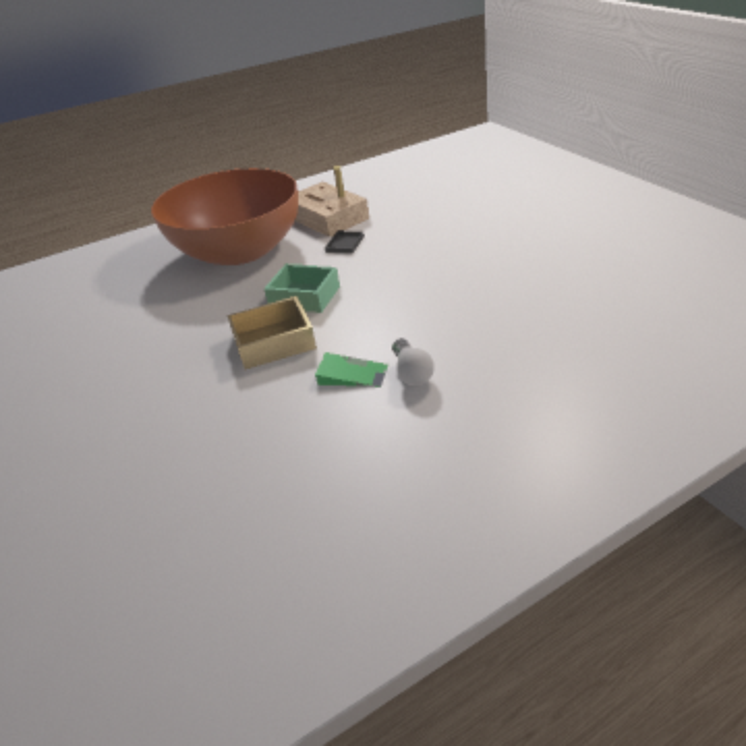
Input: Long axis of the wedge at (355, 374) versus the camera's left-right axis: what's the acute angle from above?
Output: 12 deg
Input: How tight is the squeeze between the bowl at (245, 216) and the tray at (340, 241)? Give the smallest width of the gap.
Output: 7 centimeters
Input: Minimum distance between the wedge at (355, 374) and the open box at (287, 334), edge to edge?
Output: 4 centimeters
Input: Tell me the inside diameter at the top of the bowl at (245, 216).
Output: 25 centimeters
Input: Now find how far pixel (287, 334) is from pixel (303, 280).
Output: 20 centimeters
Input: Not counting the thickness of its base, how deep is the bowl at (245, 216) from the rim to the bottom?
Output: 10 centimeters
